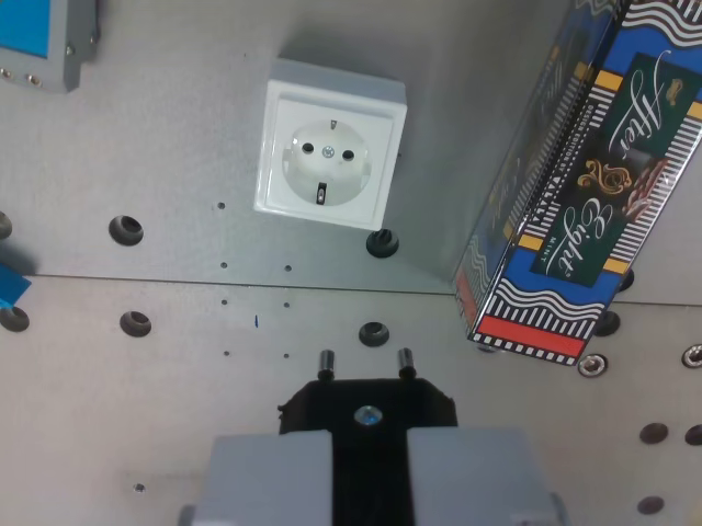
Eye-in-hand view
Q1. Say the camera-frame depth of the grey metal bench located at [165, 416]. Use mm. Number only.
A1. 424

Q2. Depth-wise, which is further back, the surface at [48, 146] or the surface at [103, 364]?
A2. surface at [103, 364]

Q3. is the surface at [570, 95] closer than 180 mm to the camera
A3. Nope.

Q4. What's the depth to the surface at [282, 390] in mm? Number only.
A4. 415

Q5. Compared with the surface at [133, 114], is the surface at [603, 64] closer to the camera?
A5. Yep.

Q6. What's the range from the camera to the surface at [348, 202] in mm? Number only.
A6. 303

